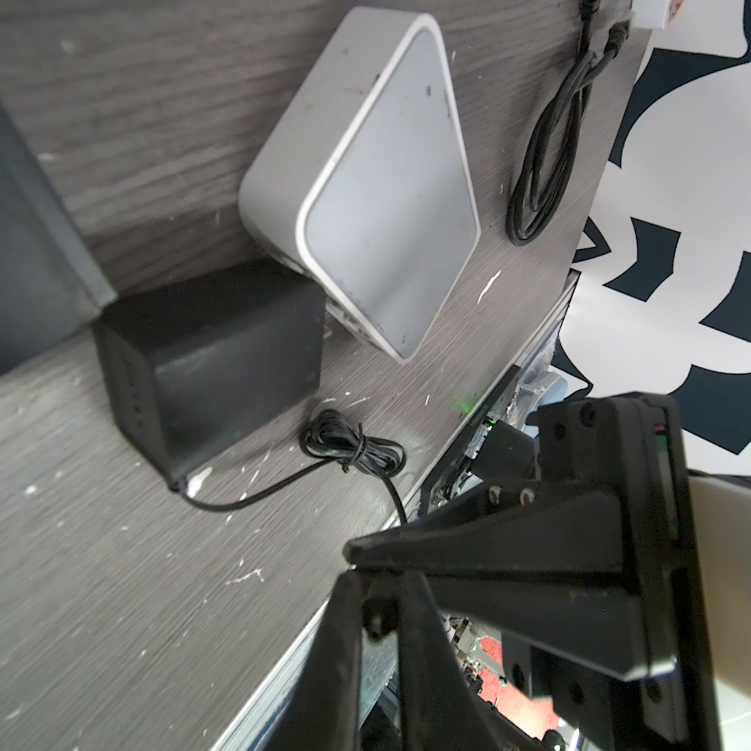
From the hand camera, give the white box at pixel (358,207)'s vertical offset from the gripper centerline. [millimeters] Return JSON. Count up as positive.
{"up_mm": 71}

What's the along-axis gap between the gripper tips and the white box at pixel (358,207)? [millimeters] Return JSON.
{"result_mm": 59}

